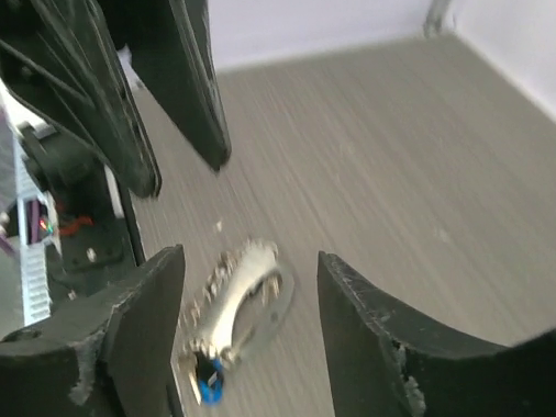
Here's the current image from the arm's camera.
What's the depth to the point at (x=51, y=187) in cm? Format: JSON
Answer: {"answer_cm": 44.9}
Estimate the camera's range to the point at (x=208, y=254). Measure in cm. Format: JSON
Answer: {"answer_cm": 52.7}
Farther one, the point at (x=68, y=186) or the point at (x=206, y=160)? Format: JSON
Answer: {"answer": "point at (x=68, y=186)"}
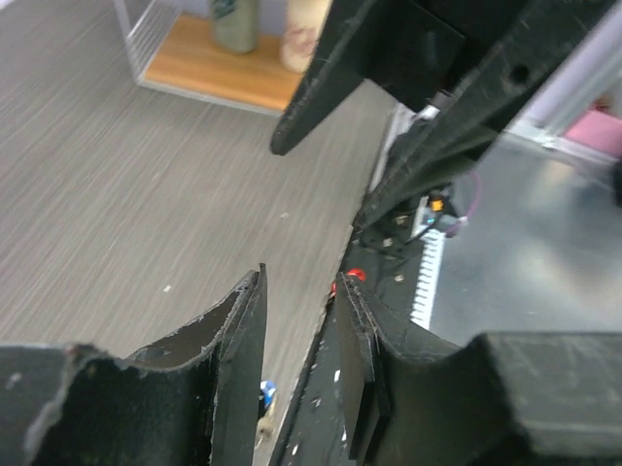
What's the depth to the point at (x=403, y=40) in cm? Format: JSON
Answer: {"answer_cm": 18.1}
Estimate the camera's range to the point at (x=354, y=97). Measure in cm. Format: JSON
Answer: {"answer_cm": 69.7}
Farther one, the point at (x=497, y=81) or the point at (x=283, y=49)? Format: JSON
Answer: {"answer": "point at (x=283, y=49)"}
